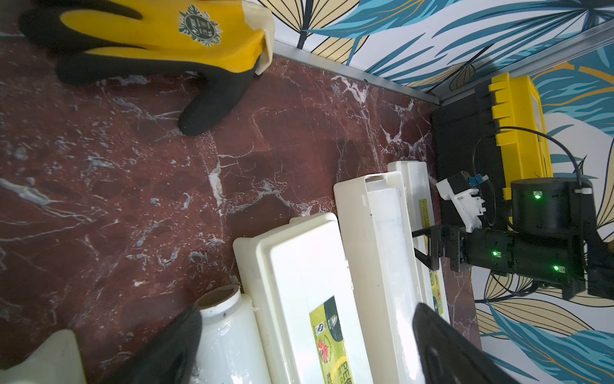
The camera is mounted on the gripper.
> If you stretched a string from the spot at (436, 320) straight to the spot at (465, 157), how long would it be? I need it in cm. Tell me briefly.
Taking depth into account, the spot at (436, 320) and the spot at (465, 157) are 52.1 centimetres apart.
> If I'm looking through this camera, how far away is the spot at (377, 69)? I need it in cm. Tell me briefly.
In camera coordinates, the spot at (377, 69) has a depth of 44.7 centimetres.
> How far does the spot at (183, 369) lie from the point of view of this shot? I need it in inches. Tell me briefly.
From where the picture was taken, the spot at (183, 369) is about 3.2 inches away.
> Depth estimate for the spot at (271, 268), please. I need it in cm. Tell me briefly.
The spot at (271, 268) sits 16.1 centimetres from the camera.
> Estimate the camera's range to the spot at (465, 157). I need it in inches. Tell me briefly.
The spot at (465, 157) sits 19.0 inches from the camera.
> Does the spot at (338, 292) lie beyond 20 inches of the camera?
no
